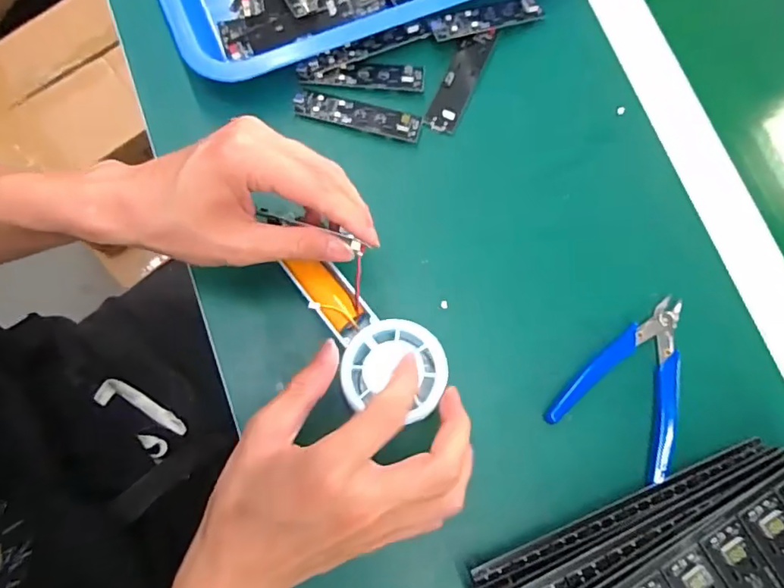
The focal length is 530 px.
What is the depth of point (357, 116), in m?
0.376
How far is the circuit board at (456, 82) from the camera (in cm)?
38.9
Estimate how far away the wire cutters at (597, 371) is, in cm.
34.4
